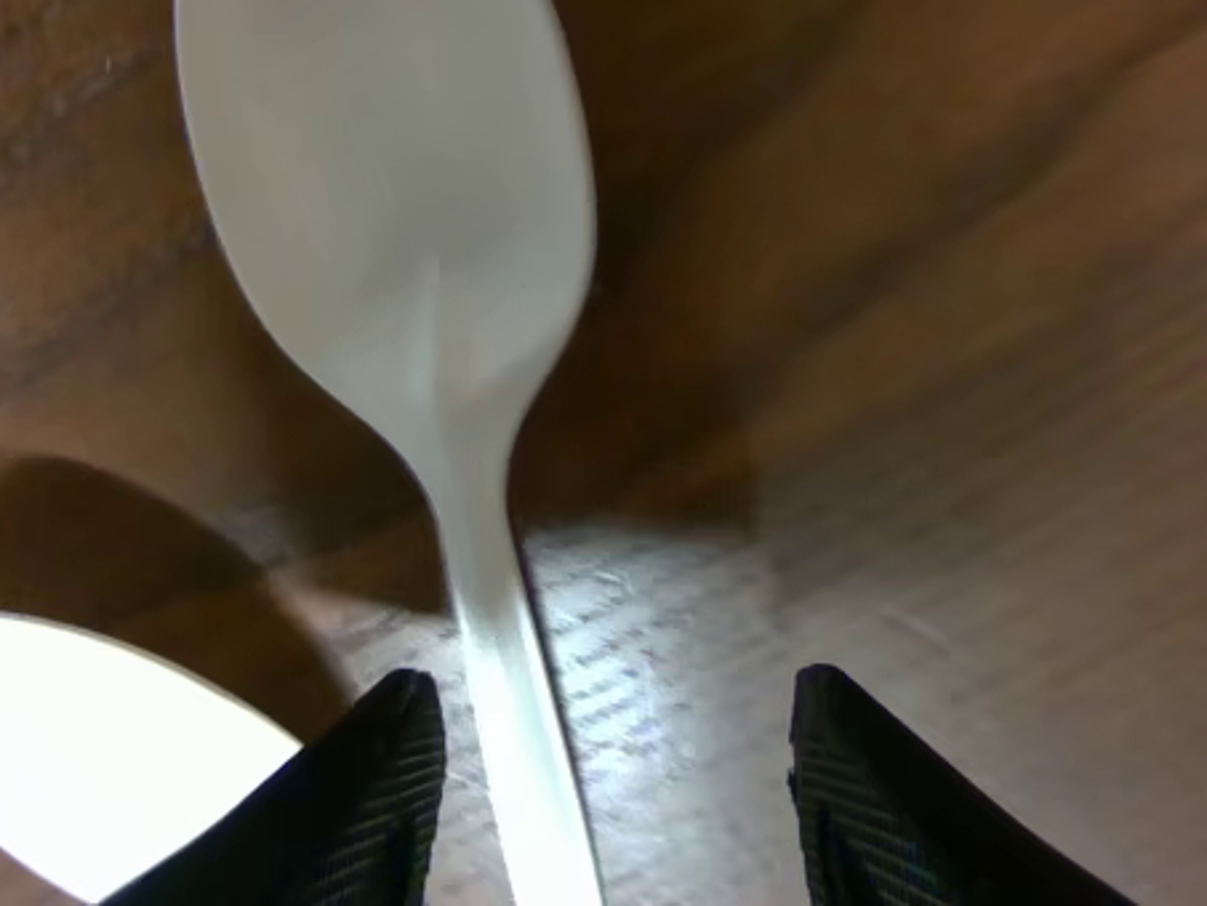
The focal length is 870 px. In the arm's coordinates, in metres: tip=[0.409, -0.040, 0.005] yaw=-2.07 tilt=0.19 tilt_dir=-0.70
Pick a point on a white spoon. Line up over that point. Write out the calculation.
White spoon: pixel (382, 110)
Where the gripper would land: (596, 660)
Offset right in the picture ~ -0.021 m
Offset up in the picture ~ 0.066 m
Picture right, in the arm's axes = (cos(yaw), sin(yaw)) = (cos(-2.07), sin(-2.07)) = (-0.479, -0.878)
Picture up, in the arm's axes = (-sin(yaw), cos(yaw)) = (0.878, -0.479)
Move = offset right * picture right + offset up * picture up = -0.021 * (-0.479, -0.878) + 0.066 * (0.878, -0.479) = (0.068, -0.013) m
Target = tip + move = (0.409, -0.040) + (0.068, -0.013) = (0.477, -0.053) m
Length of the move = sqrt(0.068**2 + (-0.013)**2) = 0.069 m
Lined up before the move (within 0.02 m)? 0.069 >= 0.02, so no
